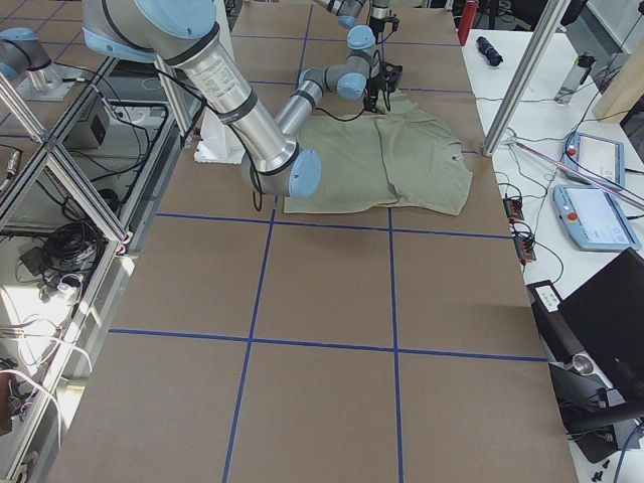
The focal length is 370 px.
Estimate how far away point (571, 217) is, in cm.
134.7
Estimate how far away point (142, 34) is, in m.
0.594
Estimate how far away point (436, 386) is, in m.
0.952
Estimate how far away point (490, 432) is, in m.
0.893
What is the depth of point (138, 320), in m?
1.055
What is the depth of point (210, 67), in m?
0.650
